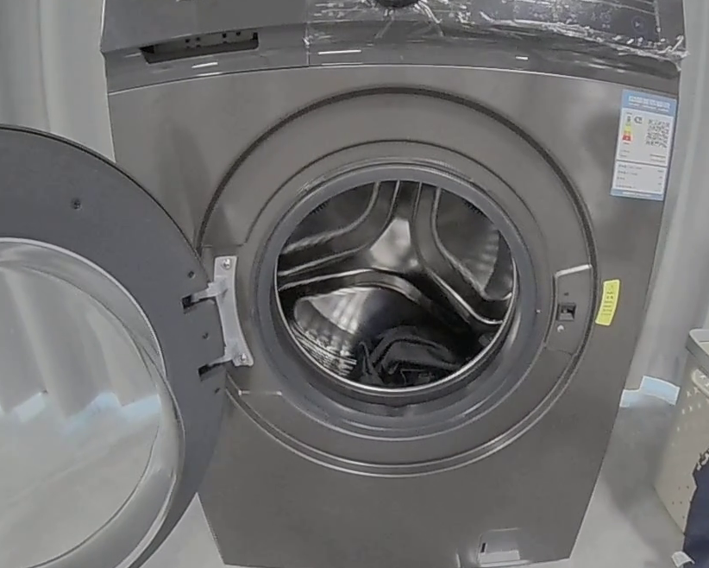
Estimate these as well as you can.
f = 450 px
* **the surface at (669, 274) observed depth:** 98.4 cm
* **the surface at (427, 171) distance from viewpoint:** 43.7 cm
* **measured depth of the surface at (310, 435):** 54.9 cm
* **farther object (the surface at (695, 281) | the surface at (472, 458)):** The surface at (695, 281)
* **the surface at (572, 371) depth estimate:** 49.1 cm
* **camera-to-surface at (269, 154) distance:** 45.1 cm
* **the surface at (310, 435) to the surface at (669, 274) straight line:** 99.2 cm
